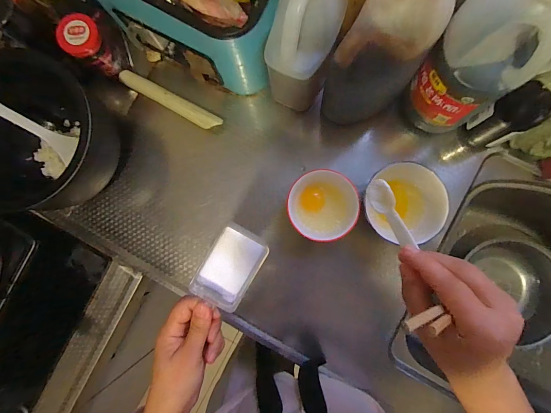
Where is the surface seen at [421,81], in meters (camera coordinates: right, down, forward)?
(0.216, -0.185, 0.456)

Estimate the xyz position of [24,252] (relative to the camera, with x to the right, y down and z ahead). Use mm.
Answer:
(-463, 84, 569)

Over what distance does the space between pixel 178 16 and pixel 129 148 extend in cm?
26.8

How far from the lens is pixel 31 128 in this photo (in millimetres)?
543

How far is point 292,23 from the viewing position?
37.3cm

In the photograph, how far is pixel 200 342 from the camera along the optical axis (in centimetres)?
31.1

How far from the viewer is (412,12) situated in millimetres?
321

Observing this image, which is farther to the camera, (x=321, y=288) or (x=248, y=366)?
(x=321, y=288)

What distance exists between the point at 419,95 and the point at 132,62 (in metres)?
0.526

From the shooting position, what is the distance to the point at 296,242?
709 mm

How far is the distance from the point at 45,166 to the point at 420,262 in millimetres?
644

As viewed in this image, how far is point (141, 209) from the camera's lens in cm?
57.3

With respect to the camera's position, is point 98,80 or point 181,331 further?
point 98,80

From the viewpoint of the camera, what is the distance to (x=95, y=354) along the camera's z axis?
551 mm

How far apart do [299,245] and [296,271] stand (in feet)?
0.193

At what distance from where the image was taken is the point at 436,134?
1.865 feet

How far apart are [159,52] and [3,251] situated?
47.4cm

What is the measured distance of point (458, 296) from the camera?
0.223 meters

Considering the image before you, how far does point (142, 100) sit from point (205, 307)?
1.506 feet

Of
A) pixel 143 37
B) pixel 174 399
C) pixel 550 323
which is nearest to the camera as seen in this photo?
pixel 174 399

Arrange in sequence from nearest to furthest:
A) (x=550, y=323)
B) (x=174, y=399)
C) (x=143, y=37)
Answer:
(x=174, y=399) → (x=143, y=37) → (x=550, y=323)

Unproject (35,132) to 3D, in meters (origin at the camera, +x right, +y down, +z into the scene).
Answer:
(-0.428, -0.133, 0.551)
